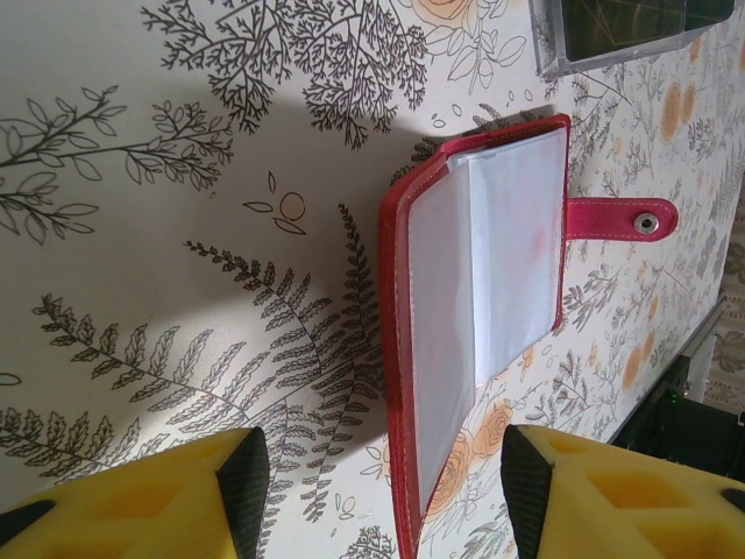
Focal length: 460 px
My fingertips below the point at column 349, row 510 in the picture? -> No.
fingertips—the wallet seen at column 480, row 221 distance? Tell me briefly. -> It measures 9.2 cm.
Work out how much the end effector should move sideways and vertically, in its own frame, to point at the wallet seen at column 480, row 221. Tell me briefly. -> You'd move 3.4 cm to the right and 2.1 cm up.
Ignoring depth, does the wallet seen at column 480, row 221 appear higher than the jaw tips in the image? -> Yes.
